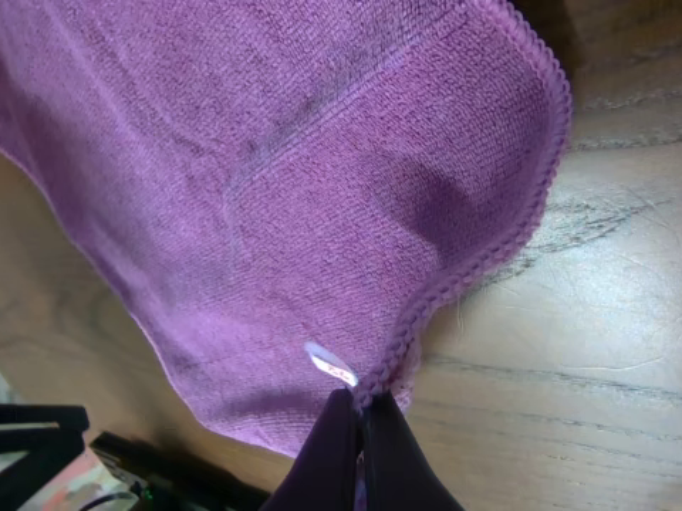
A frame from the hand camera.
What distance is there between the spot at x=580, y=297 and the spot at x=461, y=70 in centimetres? Looks like 7.3 centimeters.
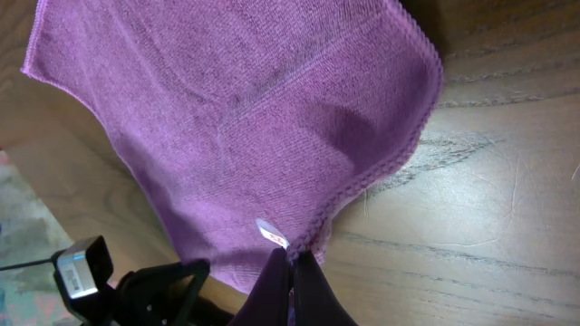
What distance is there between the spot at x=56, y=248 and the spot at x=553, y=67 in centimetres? Looks like 128.5 centimeters.
